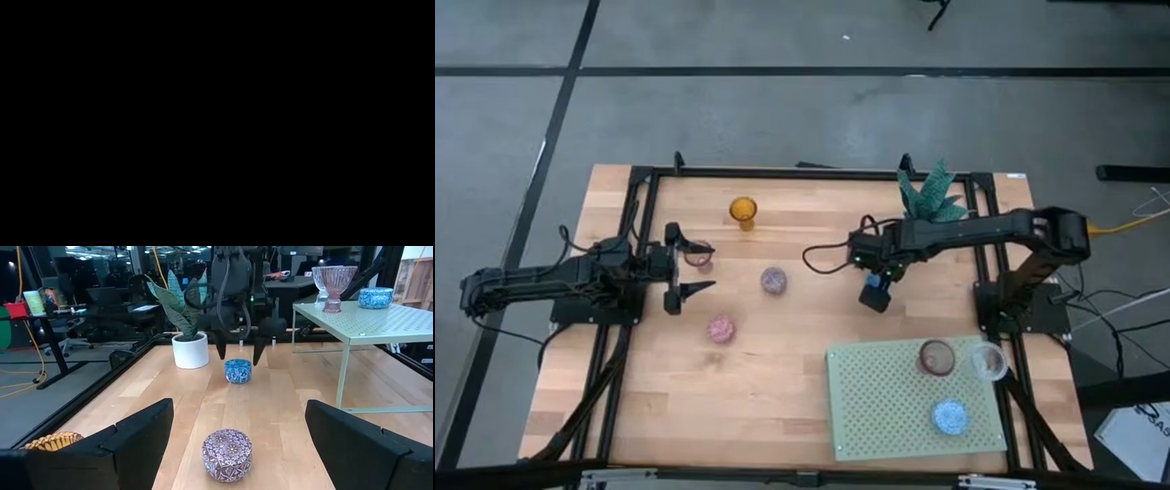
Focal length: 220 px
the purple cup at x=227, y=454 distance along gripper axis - 11.7 centimeters
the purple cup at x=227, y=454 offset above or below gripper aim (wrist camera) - down by 13.0 centimeters
